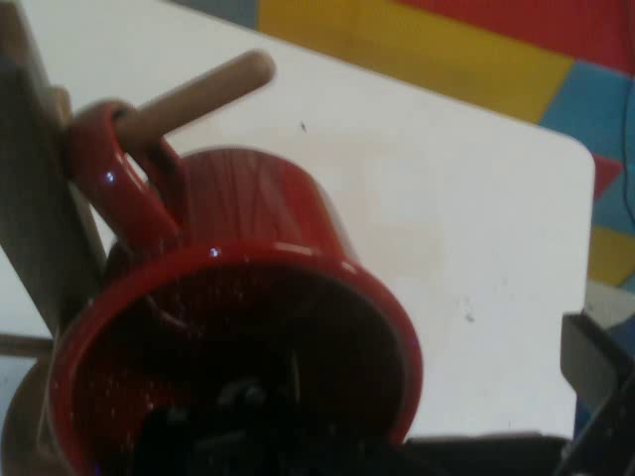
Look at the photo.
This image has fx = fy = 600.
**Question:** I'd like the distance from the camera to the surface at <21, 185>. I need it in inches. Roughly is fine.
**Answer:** 6 inches.

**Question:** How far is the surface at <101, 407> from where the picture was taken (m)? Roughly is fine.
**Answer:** 0.19 metres.

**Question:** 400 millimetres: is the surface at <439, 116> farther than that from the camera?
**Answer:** Yep.

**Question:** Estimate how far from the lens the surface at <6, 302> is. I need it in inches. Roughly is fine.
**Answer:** 17 inches.

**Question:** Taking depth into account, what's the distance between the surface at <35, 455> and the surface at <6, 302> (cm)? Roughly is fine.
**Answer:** 12 centimetres.

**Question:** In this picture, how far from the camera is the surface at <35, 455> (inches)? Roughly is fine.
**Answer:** 14 inches.

